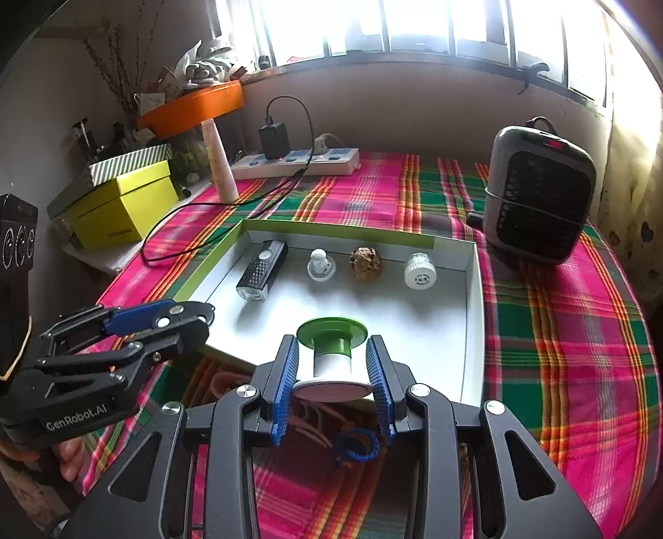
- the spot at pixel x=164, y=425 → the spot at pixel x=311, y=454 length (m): 0.108
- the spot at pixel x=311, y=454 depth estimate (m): 0.132
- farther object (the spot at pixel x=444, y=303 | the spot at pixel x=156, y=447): spot at pixel x=444, y=303
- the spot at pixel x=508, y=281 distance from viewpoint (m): 0.201
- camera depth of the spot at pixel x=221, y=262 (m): 0.247
